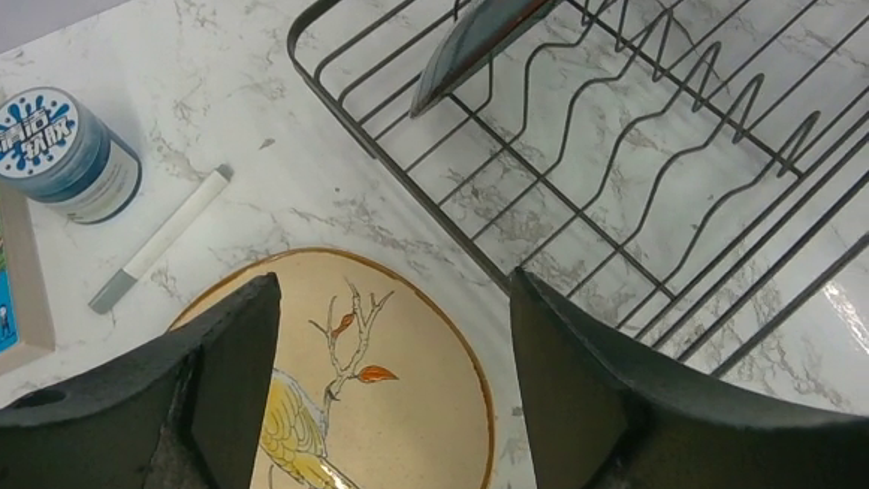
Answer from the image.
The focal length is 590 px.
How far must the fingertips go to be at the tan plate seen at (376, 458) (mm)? 205
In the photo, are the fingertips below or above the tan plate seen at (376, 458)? above
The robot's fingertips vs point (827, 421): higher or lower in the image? higher
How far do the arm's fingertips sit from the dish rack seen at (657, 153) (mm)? 288
